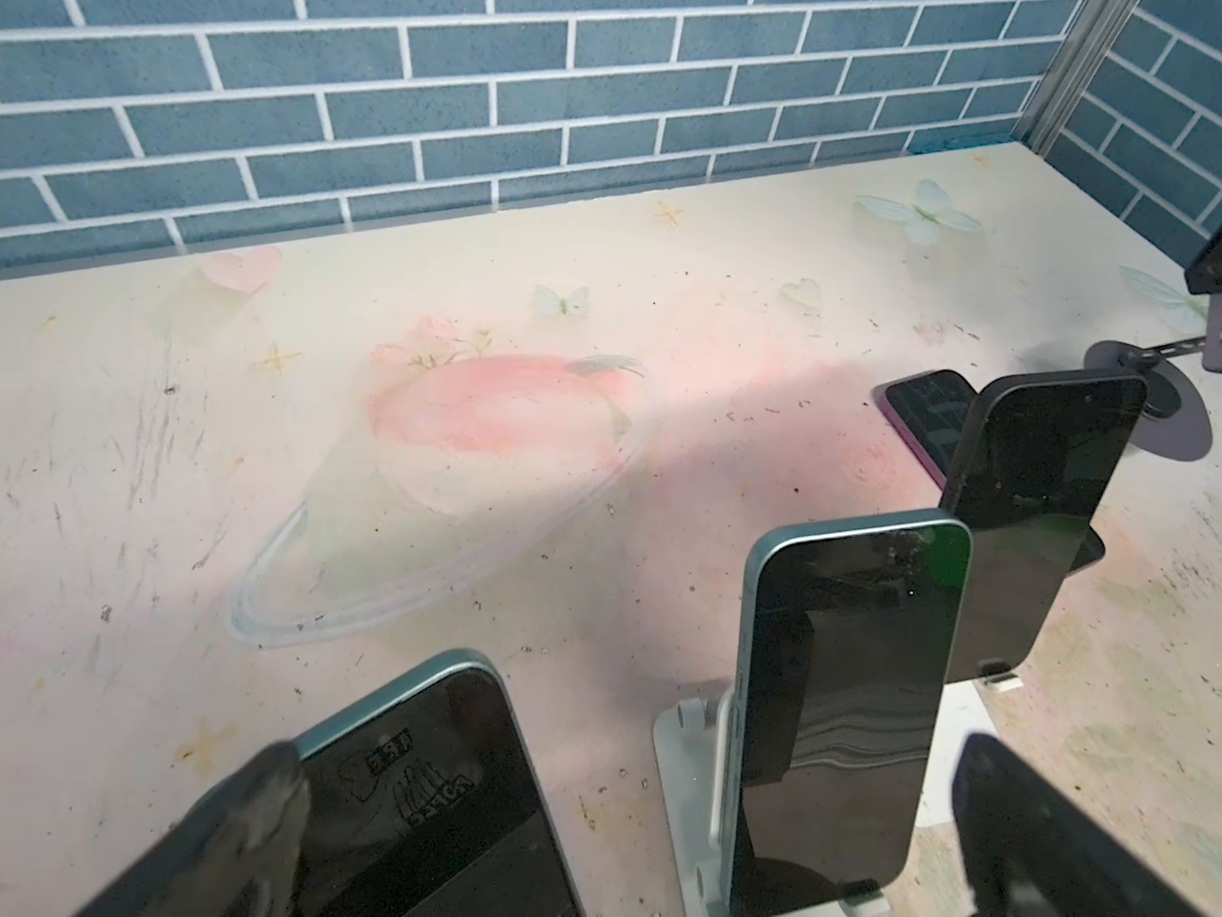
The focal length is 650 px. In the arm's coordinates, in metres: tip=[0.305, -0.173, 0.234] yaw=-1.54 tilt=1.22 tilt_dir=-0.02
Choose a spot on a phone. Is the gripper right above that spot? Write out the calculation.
Phone: pixel (854, 586)
Going straight down, the gripper lands at: (564, 891)
Gap right in the picture ≈ 0.079 m
Gap up in the picture ≈ 0.064 m
Picture right, in the arm's axes = (cos(yaw), sin(yaw)) = (cos(-1.54), sin(-1.54)) = (0.031, -1.000)
Picture up, in the arm's axes = (-sin(yaw), cos(yaw)) = (1.000, 0.031)
Move = gap right * picture right + gap up * picture up = 0.079 * (0.031, -1.000) + 0.064 * (1.000, 0.031) = (0.066, -0.077) m
New position = tip + move = (0.305, -0.173) + (0.066, -0.077) = (0.371, -0.250) m
Distance to move = sqrt(0.066^2 + (-0.077)^2) = 0.101 m
Lined up (within 0.02 m)? 0.101 >= 0.02, so no
